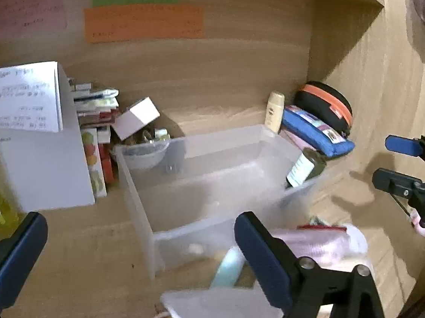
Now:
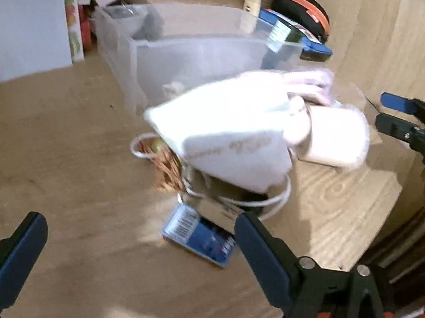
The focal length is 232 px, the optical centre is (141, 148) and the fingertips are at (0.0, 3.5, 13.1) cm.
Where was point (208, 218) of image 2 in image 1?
out of view
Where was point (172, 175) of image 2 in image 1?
out of view
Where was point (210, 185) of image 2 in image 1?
out of view
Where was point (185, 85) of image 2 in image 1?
[203, 245]
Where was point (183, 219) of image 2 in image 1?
out of view
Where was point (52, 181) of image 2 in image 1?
out of view
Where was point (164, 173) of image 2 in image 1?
out of view
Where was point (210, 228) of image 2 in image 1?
out of view
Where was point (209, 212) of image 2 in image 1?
out of view
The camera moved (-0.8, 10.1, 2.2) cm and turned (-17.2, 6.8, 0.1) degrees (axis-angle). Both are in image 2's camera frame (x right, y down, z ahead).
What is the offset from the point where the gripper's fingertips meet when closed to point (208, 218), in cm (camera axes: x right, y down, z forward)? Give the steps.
Match in image 1: out of view, so can't triangulate
Depth by eye ~ 13.8 cm
Right of the camera ~ 4.2 cm
Down from the camera ~ 4.4 cm
Offset = (right, down, depth) - fingertips = (4.2, 4.4, 13.8) - (0.0, 3.5, 13.1) = (4.2, 0.9, 0.7) cm
Between the fingers? maybe
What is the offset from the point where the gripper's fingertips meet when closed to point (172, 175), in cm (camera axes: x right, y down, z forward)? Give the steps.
Match in image 1: out of view, so can't triangulate
Depth by eye ~ 16.3 cm
Right of the camera = (x - centre x) * depth / focal length = (172 - 141) * 16.3 / 232 = 2.2 cm
Down from the camera = (y - centre y) * depth / focal length = (175 - 148) * 16.3 / 232 = 1.9 cm
Offset = (right, down, depth) - fingertips = (2.2, 1.9, 16.3) - (0.0, 3.5, 13.1) = (2.2, -1.6, 3.2) cm
Between the fingers? no
